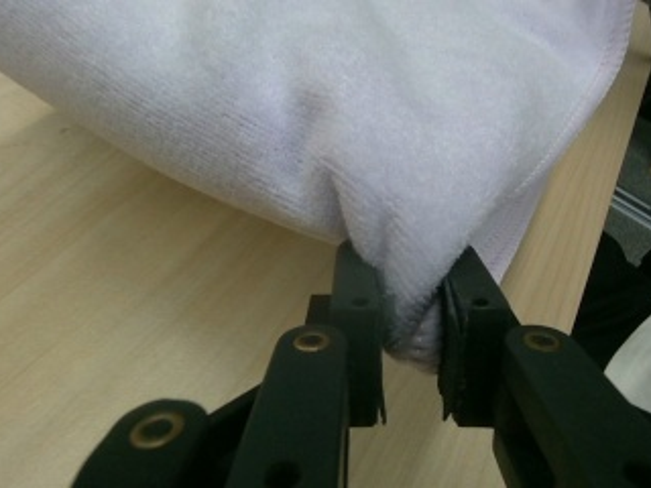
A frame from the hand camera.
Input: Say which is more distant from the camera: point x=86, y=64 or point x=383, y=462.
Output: point x=383, y=462
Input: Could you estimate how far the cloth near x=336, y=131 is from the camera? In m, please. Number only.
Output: 0.09
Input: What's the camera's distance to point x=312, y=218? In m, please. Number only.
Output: 0.10
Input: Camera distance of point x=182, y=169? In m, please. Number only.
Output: 0.11
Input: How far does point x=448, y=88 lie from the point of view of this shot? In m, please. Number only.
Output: 0.10
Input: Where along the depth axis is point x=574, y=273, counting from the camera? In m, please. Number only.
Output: 0.21
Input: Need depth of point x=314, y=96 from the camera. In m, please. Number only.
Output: 0.10
